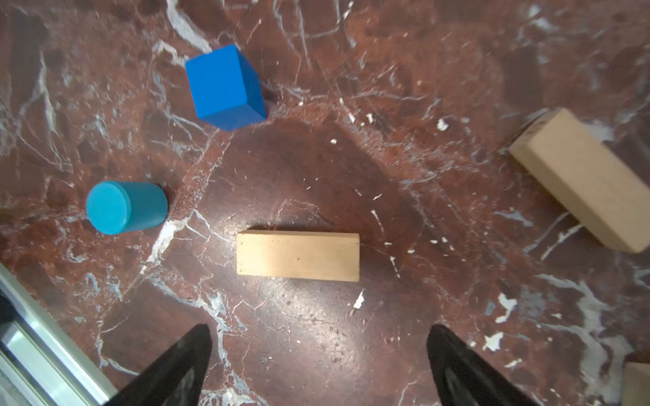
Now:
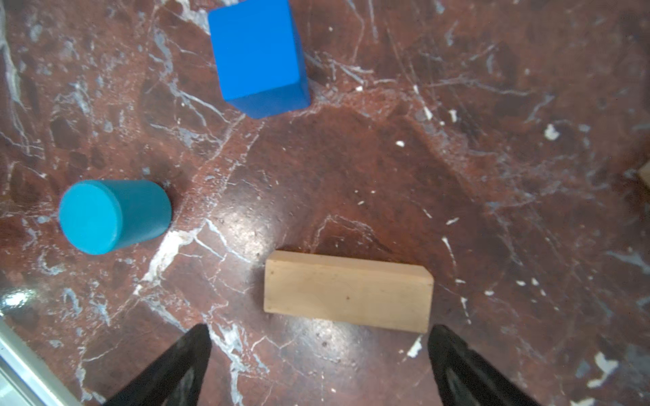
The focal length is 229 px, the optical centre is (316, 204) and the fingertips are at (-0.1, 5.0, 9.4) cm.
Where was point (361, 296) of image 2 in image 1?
[308, 256]
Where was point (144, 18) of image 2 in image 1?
[145, 65]
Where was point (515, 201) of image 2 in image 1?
[422, 178]
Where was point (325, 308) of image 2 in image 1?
[282, 267]
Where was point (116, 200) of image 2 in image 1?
[126, 192]
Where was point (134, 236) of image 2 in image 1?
[140, 222]
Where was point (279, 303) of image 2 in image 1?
[248, 267]
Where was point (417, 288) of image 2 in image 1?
[348, 246]
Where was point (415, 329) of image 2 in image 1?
[350, 278]
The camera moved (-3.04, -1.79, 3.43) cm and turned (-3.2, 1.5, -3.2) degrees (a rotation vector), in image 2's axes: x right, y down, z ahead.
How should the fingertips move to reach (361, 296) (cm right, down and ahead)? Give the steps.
In image 1: (308, 256)
Lens distortion: small
With the camera's turn undone = (308, 256) rotated by (3.2, -1.5, 3.2) degrees = (300, 242)
Shift in x = 300 − 361 = -61 px
Pixels from centre = 300 − 316 = -16 px
Depth = (focal length × move right − pixels from centre × move ahead) / shift = (229 × (-3.04) − (-16) × 3.43) / (-61) = (-696.16 − (-54.88)) / (-61) = -641.28 / (-61) = 10.5 cm
Right of the camera ≈ 2.0 cm
Down from the camera ≈ 3.9 cm
Offset = (right, down, depth) − fingertips = (2.0, 3.9, 10.5) − (-0.1, 5.0, 9.4) = (2.1, -1.1, 1.1) cm
Between the fingers? maybe
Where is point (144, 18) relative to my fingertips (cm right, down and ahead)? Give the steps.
In image 1: (145, 65)
Lens distortion: small, but non-square pixels can throw off triangulation
Depth ≈ 11.5 cm
Right of the camera ≈ -8.6 cm
Down from the camera ≈ -8.8 cm
Offset = (right, down, depth) − fingertips = (-8.6, -8.8, 11.5) − (-0.1, 5.0, 9.4) = (-8.5, -13.8, 2.1) cm
Between the fingers? no
